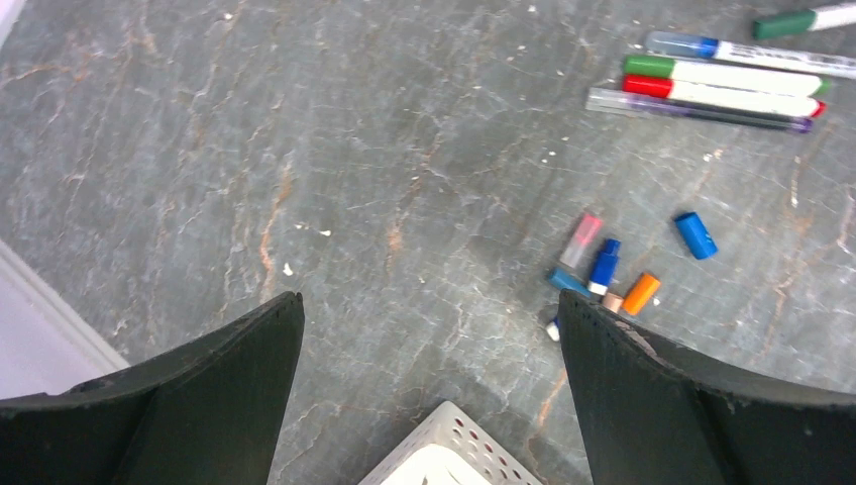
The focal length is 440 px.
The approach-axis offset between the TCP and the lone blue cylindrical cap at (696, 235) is 11cm.
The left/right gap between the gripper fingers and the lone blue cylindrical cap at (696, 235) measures 18cm to the right.
